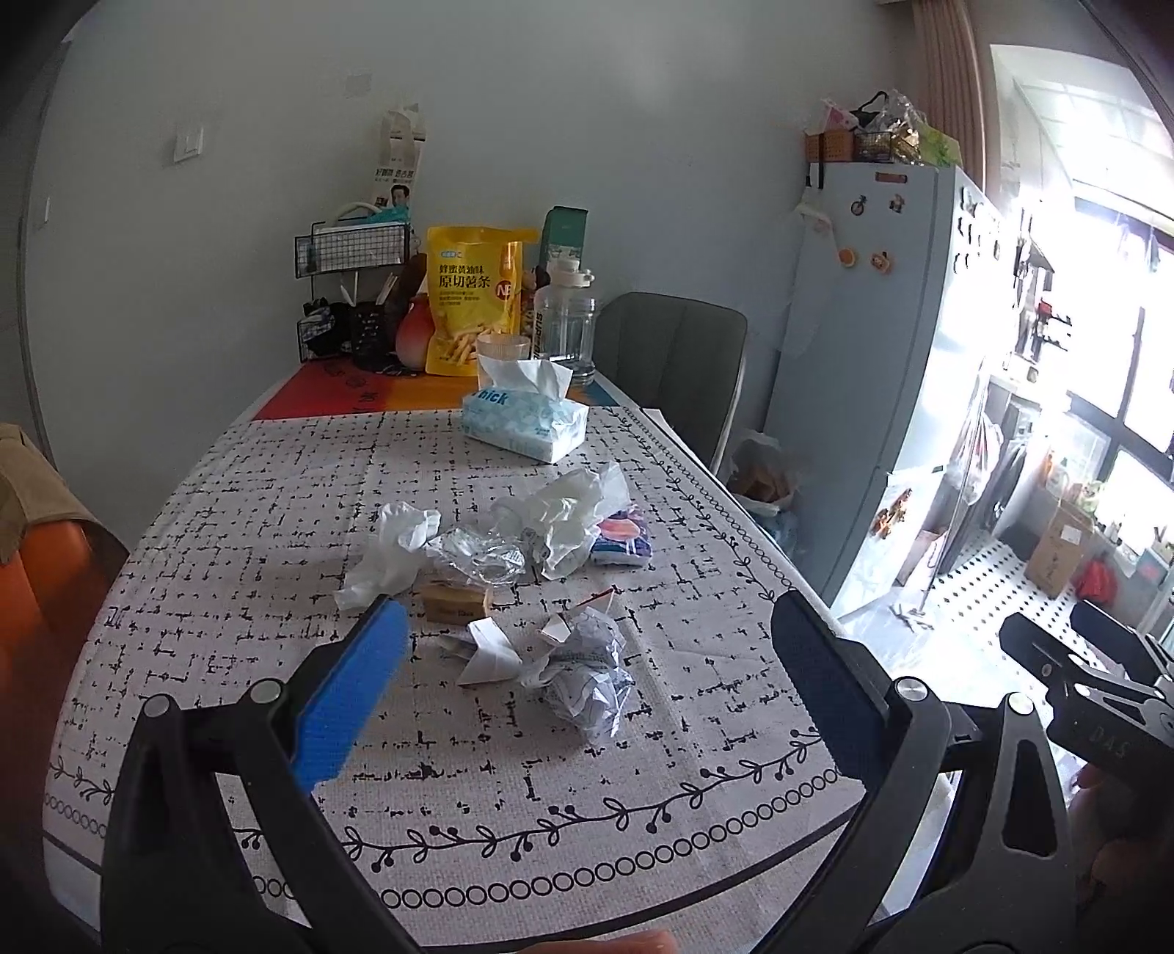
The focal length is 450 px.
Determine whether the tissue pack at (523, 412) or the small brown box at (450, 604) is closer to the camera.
the small brown box
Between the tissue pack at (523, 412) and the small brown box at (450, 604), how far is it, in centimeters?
30.0 centimeters
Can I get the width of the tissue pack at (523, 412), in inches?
5.7 inches
